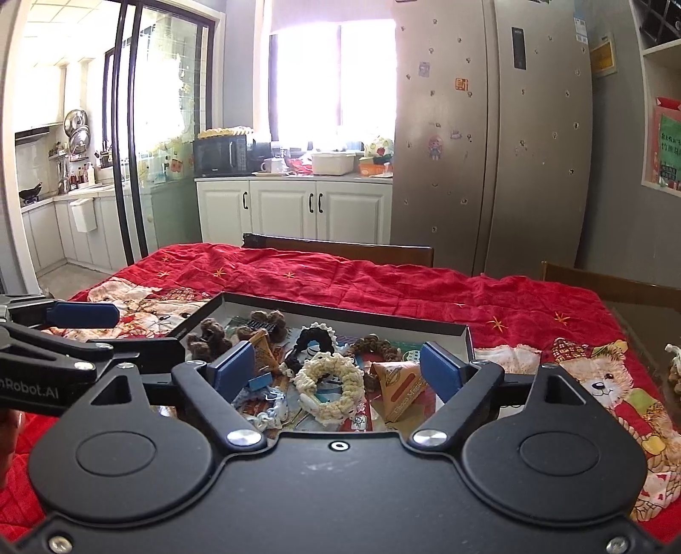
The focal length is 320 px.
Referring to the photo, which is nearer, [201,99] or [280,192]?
[280,192]

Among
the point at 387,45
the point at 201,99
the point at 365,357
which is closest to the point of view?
the point at 365,357

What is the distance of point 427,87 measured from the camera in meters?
1.118

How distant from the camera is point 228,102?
2118 mm

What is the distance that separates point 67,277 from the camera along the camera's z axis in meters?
2.295

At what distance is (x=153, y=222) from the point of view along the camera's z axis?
1.904 metres

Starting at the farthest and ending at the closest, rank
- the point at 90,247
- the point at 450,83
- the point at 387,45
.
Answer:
the point at 90,247 → the point at 387,45 → the point at 450,83

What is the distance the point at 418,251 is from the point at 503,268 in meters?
0.865

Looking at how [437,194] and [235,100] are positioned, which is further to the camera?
[235,100]

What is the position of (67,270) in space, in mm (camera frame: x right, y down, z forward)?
(-2913, 18, 2468)

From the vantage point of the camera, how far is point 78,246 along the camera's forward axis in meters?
2.442

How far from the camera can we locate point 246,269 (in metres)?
0.561

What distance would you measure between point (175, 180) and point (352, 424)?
2.291 m

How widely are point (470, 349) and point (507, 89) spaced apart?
123.2 cm

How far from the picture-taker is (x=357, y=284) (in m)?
0.522

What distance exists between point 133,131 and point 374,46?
5.439 feet

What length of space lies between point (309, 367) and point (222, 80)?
8.270 feet

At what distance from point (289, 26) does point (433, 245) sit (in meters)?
1.953

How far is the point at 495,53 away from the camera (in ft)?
3.193

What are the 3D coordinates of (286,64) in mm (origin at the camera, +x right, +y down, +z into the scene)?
(-390, -1524, 2001)

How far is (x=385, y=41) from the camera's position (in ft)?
5.716

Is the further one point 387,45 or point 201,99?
point 201,99

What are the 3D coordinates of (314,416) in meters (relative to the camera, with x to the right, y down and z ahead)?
(-0.022, 0.131, 0.261)
